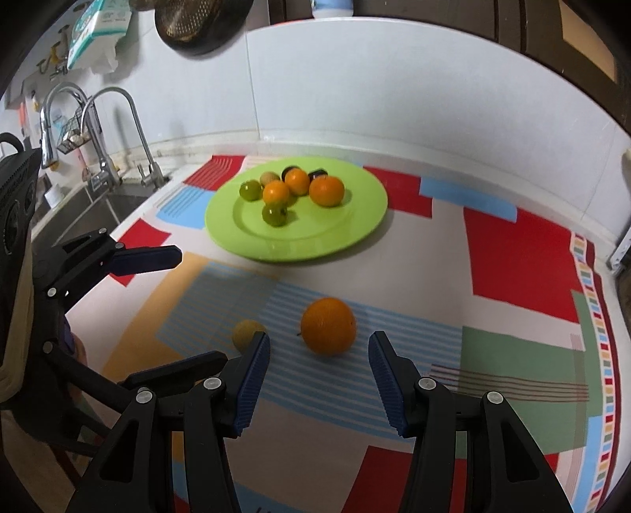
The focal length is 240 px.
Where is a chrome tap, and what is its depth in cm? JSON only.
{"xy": [156, 177], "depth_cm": 39.7}
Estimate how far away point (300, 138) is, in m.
0.352
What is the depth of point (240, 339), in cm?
16.1
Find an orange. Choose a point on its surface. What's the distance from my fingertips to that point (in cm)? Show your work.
Where the fingertips would meet: pixel (321, 338), depth ≈ 12.9 cm
Orange: pixel (327, 323), depth ≈ 15.2 cm
Forward = object depth - fingertip depth = 15.2 - 12.9 = 2.3 cm
Right of the fingertips ≈ 0.4 cm
Down from the fingertips ≈ -0.3 cm
Total distance = √(forward² + right² + down²) = √(2.3² + 0.4² + (-0.3)²) = 2.4 cm
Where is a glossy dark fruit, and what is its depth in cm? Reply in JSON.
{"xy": [251, 191], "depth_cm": 29.1}
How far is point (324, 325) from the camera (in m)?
0.152
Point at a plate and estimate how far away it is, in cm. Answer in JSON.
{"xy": [314, 232], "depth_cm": 25.3}
